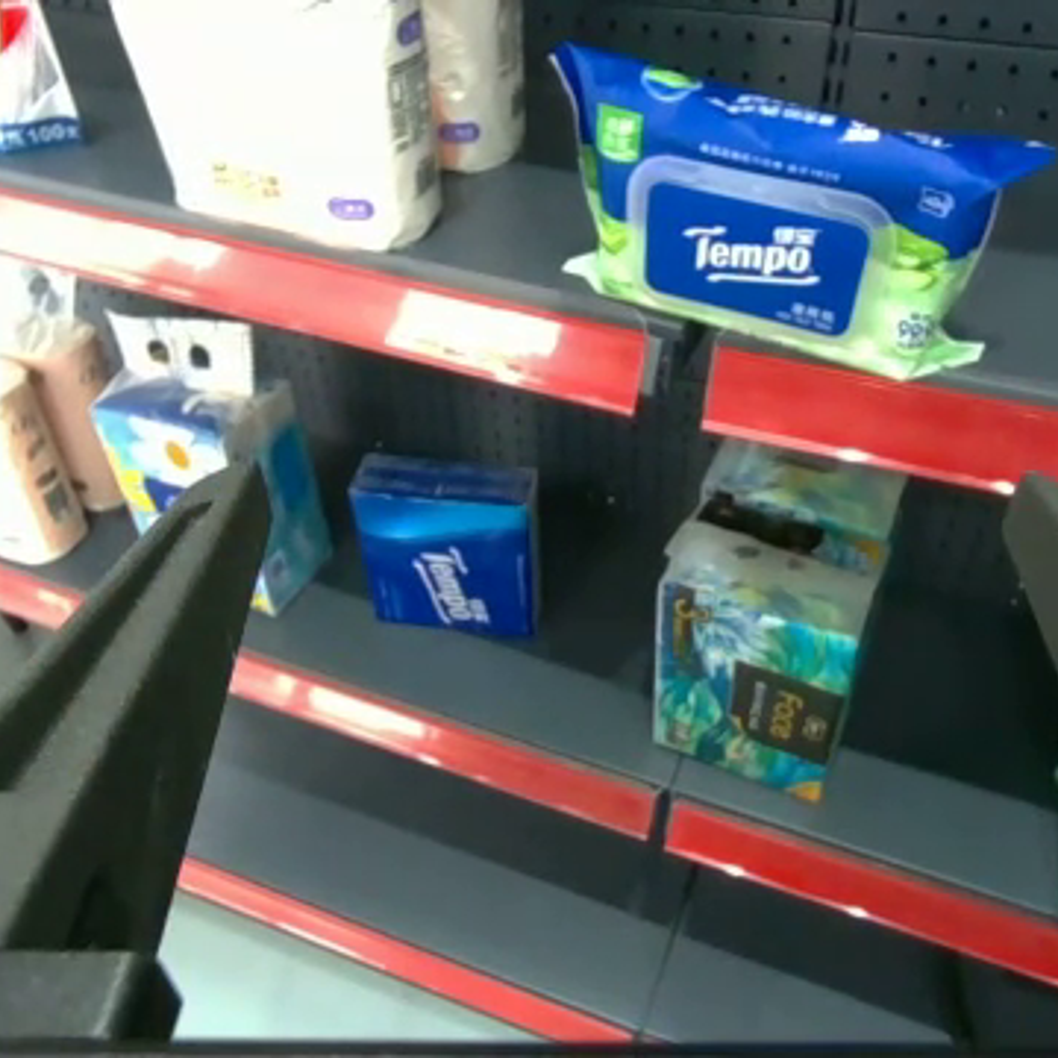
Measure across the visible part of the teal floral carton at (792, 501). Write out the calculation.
Physical span ≈ 13.1 cm
Endpoints: (707, 480), (892, 526)
Span in the image = √((892 − 707)² + (526 − 480)²) = 191 px
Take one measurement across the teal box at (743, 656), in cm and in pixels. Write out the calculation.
Physical span ≈ 13.3 cm
Endpoints: (660, 631), (851, 690)
Span in the image = √((851 − 660)² + (690 − 631)²) = 200 px
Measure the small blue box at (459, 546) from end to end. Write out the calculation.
Physical span ≈ 15.0 cm
Endpoints: (360, 537), (536, 554)
Span in the image = √((536 − 360)² + (554 − 537)²) = 177 px
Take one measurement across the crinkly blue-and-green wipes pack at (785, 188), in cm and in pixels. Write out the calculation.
Physical span ≈ 9.6 cm
Endpoints: (755, 333), (803, 105)
Span in the image = √((803 − 755)² + (333 − 105)²) = 233 px
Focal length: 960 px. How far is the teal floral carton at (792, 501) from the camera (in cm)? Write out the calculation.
Distance from the camera = focal length × physical span ÷ span in the image = 960 × 13.1 ÷ 191 = 65.8 cm
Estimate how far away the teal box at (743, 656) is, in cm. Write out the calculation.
Distance from the camera = focal length × physical span ÷ span in the image = 960 × 13.3 ÷ 200 = 63.8 cm
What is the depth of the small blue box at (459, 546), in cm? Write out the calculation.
Distance from the camera = focal length × physical span ÷ span in the image = 960 × 15.0 ÷ 177 = 81.4 cm
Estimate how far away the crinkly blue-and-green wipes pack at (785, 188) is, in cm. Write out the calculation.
Distance from the camera = focal length × physical span ÷ span in the image = 960 × 9.6 ÷ 233 = 39.6 cm
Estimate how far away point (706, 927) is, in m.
1.08
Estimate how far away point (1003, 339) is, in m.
0.44
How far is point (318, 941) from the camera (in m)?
1.19
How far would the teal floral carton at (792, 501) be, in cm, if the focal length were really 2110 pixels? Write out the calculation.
Distance from the camera = focal length × physical span ÷ span in the image = 2110 × 13.1 ÷ 191 = 144.7 cm
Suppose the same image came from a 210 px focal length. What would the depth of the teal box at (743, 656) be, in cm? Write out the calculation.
Distance from the camera = focal length × physical span ÷ span in the image = 210 × 13.3 ÷ 200 = 14.0 cm
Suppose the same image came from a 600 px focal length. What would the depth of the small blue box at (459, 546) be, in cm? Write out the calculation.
Distance from the camera = focal length × physical span ÷ span in the image = 600 × 15.0 ÷ 177 = 50.8 cm
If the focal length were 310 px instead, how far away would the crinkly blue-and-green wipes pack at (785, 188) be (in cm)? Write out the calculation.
Distance from the camera = focal length × physical span ÷ span in the image = 310 × 9.6 ÷ 233 = 12.8 cm
